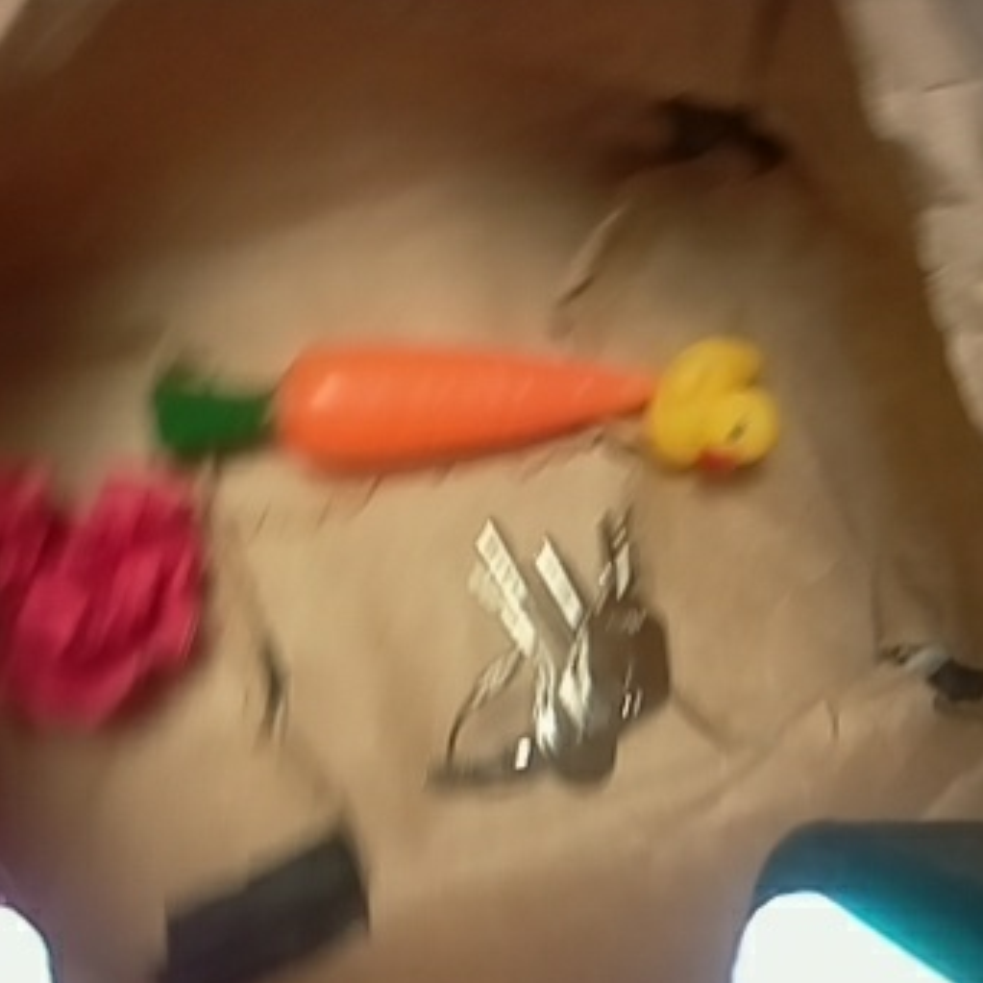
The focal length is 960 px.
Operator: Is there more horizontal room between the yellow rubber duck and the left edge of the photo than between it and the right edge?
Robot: yes
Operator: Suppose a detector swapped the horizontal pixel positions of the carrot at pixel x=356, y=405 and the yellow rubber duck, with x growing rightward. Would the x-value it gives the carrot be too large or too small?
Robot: too large
